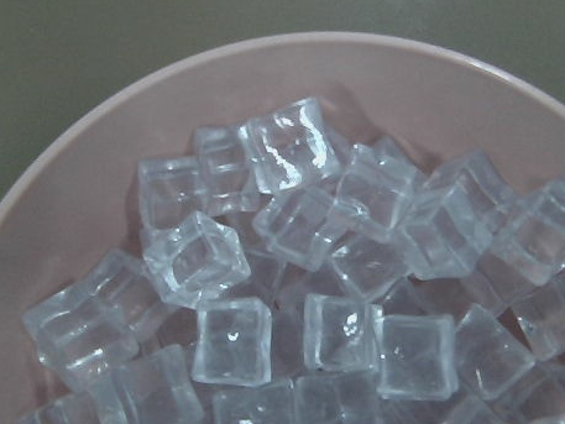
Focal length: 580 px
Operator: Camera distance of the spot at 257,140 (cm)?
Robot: 18.8 cm
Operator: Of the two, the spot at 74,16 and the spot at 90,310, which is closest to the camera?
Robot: the spot at 90,310
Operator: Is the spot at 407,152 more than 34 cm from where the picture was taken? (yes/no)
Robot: no
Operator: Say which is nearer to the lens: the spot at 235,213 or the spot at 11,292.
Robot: the spot at 11,292
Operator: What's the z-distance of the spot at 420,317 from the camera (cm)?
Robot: 17.7 cm
